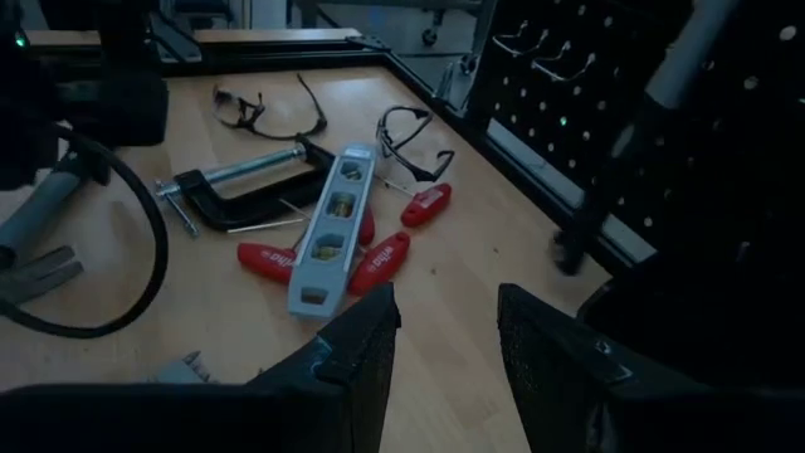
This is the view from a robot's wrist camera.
Input: which way to nudge the arm for the silver level at column 330, row 233, left or right
Output: left
Input: What is the distance that the fingertips are from the black C-clamp at column 240, row 189 (inches)?
Output: approx. 13.5 in
Input: How far ahead of your fingertips is the silver level at column 330, row 233, counting only the way the gripper faces (inches)?
Output: approx. 8.3 in
